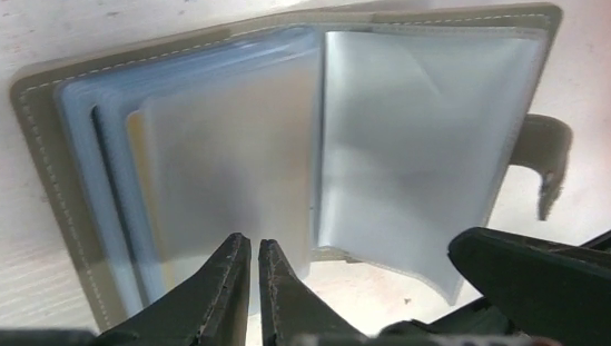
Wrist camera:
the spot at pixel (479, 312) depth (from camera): 33 cm.
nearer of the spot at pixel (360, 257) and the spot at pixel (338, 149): The spot at pixel (338, 149).
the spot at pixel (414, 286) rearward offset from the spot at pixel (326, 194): 9 cm.
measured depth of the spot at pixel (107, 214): 13 cm.
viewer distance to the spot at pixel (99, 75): 12 cm.
